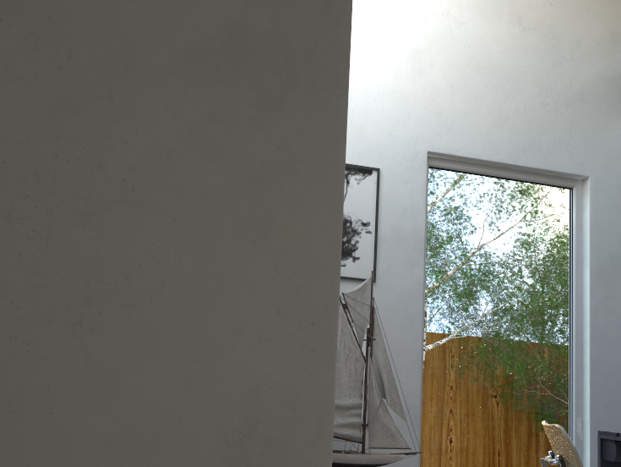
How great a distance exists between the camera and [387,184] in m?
3.83

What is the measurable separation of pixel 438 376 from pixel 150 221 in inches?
102

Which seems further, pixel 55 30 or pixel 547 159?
pixel 547 159

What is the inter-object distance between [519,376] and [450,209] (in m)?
0.95

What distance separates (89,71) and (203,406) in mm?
764

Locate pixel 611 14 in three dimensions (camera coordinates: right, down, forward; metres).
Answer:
(1.71, -1.24, 4.51)

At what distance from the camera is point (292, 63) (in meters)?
1.76

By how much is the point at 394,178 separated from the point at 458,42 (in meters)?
0.87

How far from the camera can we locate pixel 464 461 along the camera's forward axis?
382cm

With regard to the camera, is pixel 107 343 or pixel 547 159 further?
pixel 547 159

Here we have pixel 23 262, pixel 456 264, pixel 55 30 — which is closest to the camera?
pixel 23 262

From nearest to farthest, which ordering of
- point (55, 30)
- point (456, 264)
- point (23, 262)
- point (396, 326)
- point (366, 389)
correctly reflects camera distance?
point (23, 262)
point (55, 30)
point (366, 389)
point (396, 326)
point (456, 264)

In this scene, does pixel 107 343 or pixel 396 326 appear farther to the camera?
pixel 396 326

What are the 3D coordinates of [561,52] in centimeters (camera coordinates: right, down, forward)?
(139, -99, 434)

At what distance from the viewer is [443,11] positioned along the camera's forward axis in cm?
412

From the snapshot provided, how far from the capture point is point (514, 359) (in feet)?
13.2

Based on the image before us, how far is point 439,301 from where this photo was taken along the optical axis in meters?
3.93

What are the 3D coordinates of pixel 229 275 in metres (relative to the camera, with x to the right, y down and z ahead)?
(-0.18, 0.09, 1.62)

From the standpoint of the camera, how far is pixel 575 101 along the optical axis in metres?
4.32

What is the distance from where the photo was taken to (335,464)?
9.79 ft

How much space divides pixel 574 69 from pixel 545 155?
0.55 meters

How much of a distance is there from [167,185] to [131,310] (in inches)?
11.3

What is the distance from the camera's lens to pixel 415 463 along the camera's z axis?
143 inches
